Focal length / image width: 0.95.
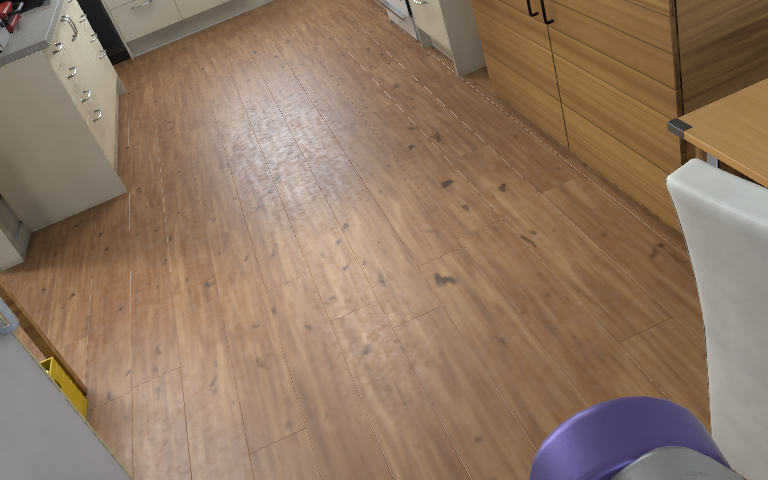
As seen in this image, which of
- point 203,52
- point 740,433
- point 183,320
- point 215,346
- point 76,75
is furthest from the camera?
point 203,52

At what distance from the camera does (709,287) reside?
1.37m

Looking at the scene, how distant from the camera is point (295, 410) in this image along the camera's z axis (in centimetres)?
238.0

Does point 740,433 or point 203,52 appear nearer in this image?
point 740,433

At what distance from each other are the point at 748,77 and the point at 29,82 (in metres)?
3.27

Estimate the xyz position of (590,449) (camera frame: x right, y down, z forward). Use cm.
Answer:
(7.3, 7.4, 25.8)

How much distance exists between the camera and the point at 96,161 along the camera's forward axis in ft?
13.09

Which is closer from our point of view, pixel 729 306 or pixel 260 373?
pixel 729 306

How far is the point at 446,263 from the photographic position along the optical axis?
2.75 meters

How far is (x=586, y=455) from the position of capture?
0.846 feet

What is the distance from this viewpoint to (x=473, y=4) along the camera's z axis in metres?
3.42

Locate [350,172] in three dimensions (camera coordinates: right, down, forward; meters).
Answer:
(-0.162, -0.326, 3.535)

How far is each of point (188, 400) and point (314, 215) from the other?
1.07 meters

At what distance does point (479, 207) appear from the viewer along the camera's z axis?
2.98 meters

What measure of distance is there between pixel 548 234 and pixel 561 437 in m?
2.50

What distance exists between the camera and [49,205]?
158.78 inches

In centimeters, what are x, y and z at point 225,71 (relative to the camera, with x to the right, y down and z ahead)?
(-114.3, -121.5, 528.3)

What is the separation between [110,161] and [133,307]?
1.23m

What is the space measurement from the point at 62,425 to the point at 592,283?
5.454ft

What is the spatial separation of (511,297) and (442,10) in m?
1.91

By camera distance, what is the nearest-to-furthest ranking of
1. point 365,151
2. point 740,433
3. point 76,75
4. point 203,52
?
point 740,433
point 365,151
point 76,75
point 203,52

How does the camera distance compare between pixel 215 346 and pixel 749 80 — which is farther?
pixel 215 346

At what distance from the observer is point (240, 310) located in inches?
114.48
